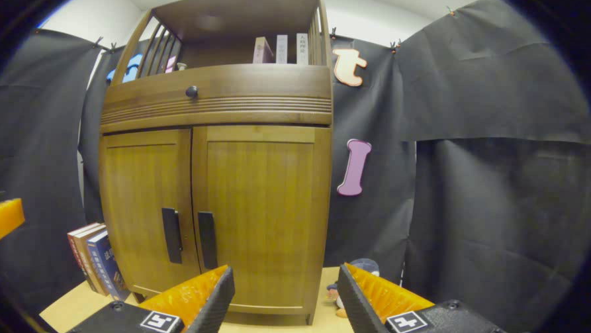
(1) Check which of the point at <440, 290> and the point at <373, 220> is farther from the camera.
Solution: point at <373, 220>
(2) Which one is closer to the lens, the point at <429, 261> or the point at <363, 190>, in this image?
Solution: point at <429, 261>
(3) From this vantage point, how far off is the point at <345, 200> in millimetres?
Solution: 1038
(4) Depth to the point at <212, 251>, please. [millimetres]
Solution: 381
(5) Can you measure the point at <429, 261> to the point at <363, 190> in millimetres?
Solution: 540
(6) Please report the distance between the lens and the point at <122, 83>. [millimetres]
Solution: 362
(7) distance from the point at <440, 290> to the point at <373, 220> in millimetres?
Solution: 569
(8) How far does the point at <345, 200> sit from the point at <122, 83> in millimetres?
Solution: 1063
